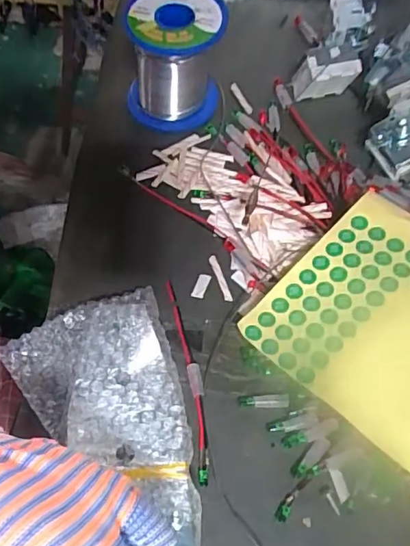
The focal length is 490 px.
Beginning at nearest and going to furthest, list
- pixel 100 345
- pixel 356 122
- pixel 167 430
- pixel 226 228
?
pixel 167 430 < pixel 100 345 < pixel 226 228 < pixel 356 122

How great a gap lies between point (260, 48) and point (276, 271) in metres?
0.26

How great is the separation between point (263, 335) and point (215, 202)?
10.3cm

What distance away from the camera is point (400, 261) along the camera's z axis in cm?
30.4

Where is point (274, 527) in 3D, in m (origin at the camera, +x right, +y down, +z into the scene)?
(0.035, 0.131, 0.241)

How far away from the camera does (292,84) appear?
39.0cm

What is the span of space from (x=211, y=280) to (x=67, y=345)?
98mm

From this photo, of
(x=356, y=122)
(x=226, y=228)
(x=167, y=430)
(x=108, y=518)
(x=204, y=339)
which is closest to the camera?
(x=108, y=518)

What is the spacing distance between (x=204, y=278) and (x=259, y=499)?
5.24 inches

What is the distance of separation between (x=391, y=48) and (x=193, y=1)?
13.6 cm

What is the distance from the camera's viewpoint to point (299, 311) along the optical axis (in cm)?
28.9

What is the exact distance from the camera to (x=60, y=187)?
132.1cm

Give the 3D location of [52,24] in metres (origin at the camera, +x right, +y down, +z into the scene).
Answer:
(-0.518, -0.803, 1.698)

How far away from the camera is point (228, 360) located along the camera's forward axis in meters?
0.28

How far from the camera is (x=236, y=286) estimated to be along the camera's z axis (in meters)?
0.31

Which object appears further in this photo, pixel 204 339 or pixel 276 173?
pixel 276 173

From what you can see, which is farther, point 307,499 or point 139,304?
point 139,304

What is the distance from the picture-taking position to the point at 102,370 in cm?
25.5

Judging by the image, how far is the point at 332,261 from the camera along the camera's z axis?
0.30m

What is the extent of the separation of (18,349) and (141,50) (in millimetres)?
209

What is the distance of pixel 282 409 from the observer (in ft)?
0.89

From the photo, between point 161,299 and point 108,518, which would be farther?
point 161,299

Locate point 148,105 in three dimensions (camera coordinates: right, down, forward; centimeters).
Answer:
(-4.4, -11.8, 37.4)
